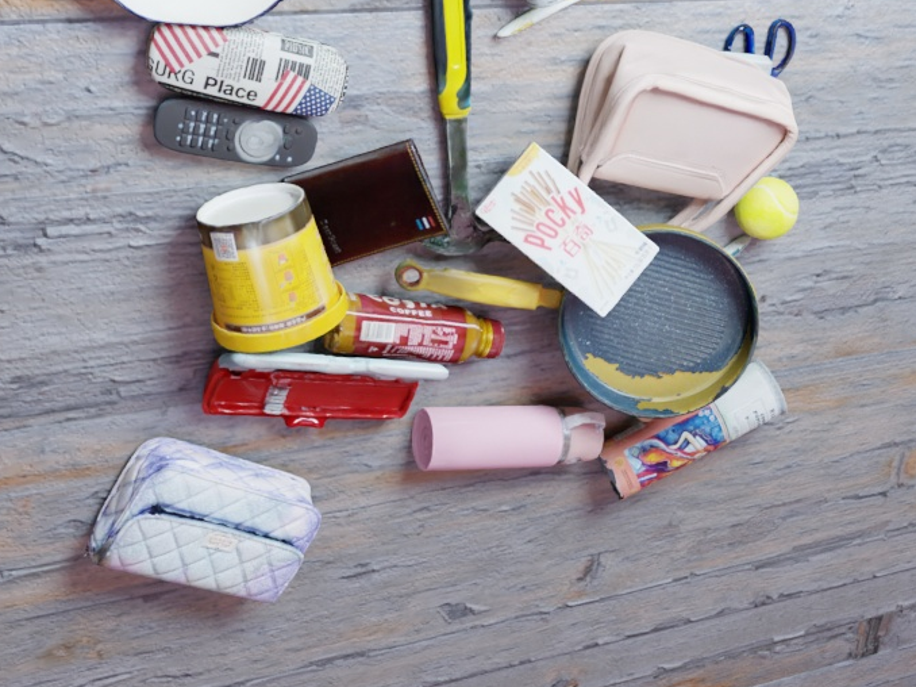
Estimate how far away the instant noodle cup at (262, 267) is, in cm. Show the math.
Opposite edges: (243, 187), (290, 348)
Physical size across the view ≈ 14.5 cm
Size in pixels = √((290 − 243)² + (348 − 187)²) = 168 px
Focal length ≈ 1240 px
Depth = focal length × physical size ÷ size in pixels = 1240 × 14.5 ÷ 168 = 107.0 cm
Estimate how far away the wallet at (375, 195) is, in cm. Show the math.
Opposite edges: (314, 219), (430, 183)
Physical size across the view ≈ 10.9 cm
Size in pixels = √((430 − 314)² + (219 − 183)²) = 121 px
Depth = focal length × physical size ÷ size in pixels = 1240 × 10.9 ÷ 121 = 111.7 cm
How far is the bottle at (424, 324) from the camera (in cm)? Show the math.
Opposite edges: (329, 332), (503, 347)
Physical size across the view ≈ 16.9 cm
Size in pixels = √((503 − 329)² + (347 − 332)²) = 175 px
Depth = focal length × physical size ÷ size in pixels = 1240 × 16.9 ÷ 175 = 119.7 cm
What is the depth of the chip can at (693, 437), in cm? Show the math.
Opposite edges: (608, 478), (778, 384)
Physical size across the view ≈ 21.9 cm
Size in pixels = √((778 − 608)² + (478 − 384)²) = 194 px
Depth = focal length × physical size ÷ size in pixels = 1240 × 21.9 ÷ 194 = 140.0 cm
